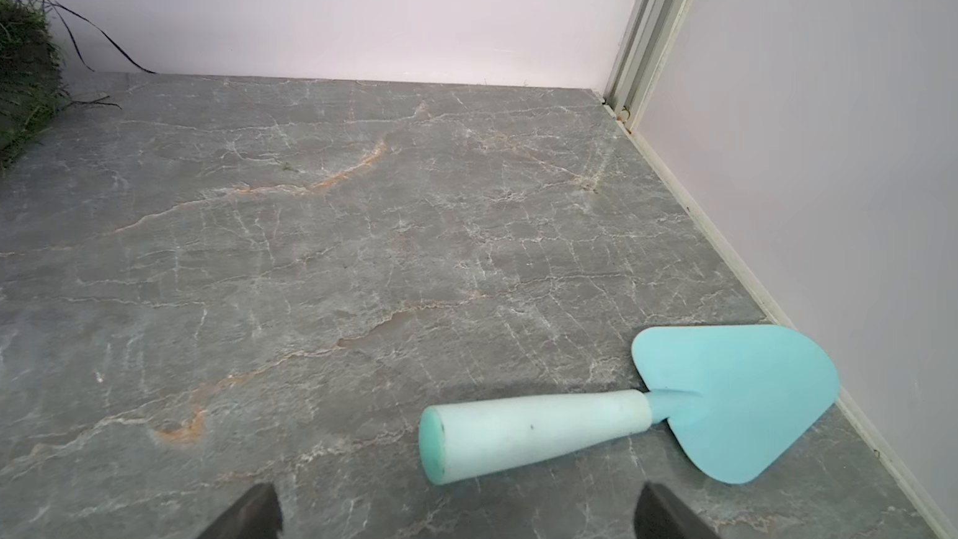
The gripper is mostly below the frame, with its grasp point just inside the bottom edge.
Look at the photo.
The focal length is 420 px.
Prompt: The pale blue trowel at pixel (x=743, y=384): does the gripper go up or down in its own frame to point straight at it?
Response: Down.

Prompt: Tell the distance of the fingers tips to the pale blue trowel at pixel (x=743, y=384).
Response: 6.9 in.

